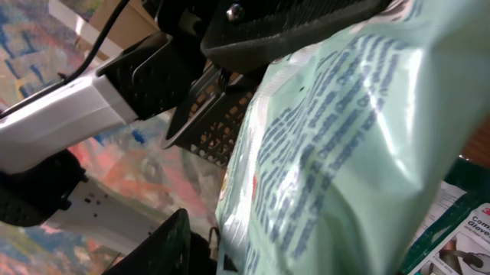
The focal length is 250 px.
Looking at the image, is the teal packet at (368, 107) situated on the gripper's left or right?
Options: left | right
right
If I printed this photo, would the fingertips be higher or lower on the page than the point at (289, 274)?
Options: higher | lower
higher
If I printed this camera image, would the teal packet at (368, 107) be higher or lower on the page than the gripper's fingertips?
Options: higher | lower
higher
